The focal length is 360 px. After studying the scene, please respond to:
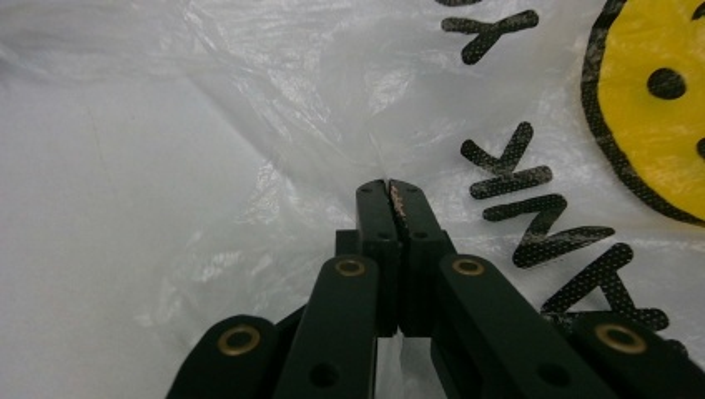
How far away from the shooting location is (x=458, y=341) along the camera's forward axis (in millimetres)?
65

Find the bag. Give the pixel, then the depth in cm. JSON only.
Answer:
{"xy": [250, 100], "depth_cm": 14.4}

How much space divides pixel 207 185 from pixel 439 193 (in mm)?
84

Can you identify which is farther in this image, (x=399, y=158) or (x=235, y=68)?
(x=235, y=68)

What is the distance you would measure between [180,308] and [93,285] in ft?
0.106

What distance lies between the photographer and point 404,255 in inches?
3.24

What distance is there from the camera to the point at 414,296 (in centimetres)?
7.8

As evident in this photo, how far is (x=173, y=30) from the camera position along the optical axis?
17.2 cm

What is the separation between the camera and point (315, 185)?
118mm

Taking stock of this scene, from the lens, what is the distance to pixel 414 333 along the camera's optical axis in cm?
7.9

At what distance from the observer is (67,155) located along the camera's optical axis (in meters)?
0.146

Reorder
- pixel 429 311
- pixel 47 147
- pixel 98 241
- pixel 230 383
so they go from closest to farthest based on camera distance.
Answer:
pixel 230 383 < pixel 429 311 < pixel 98 241 < pixel 47 147

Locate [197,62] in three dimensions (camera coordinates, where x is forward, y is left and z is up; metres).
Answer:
(0.164, 0.071, 0.063)

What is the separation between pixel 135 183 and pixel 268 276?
0.247ft

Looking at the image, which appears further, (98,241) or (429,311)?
(98,241)

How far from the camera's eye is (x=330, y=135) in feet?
0.428

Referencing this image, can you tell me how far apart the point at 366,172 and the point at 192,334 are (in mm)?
74

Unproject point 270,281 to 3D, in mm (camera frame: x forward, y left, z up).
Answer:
(100, 23, -23)
